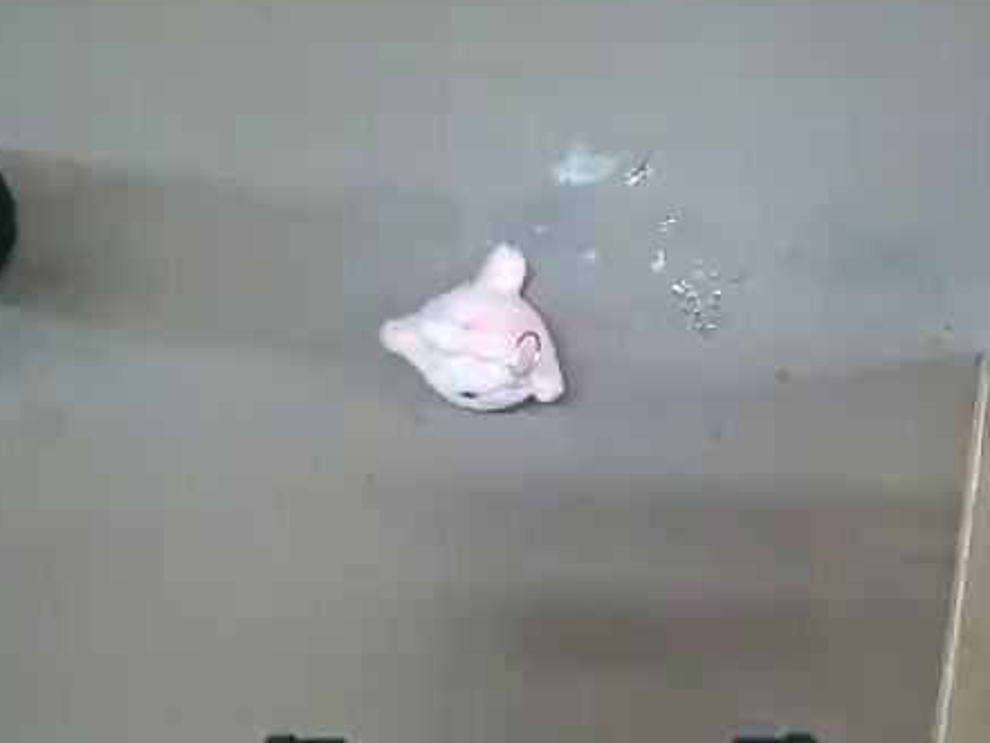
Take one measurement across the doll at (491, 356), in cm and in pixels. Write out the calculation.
True size ≈ 7.7 cm
Endpoints: (447, 292), (524, 403)
Size in pixels = √((524 - 447)² + (403 - 292)²) = 135 px
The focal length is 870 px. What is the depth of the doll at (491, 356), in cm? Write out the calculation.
Depth = focal length × true size / size in pixels = 870 × 7.7 / 135 = 49.6 cm
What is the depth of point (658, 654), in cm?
58.8
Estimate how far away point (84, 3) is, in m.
0.53
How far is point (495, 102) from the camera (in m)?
0.53
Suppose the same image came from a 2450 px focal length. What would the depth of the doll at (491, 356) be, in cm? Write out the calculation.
Depth = focal length × true size / size in pixels = 2450 × 7.7 / 135 = 139.7 cm
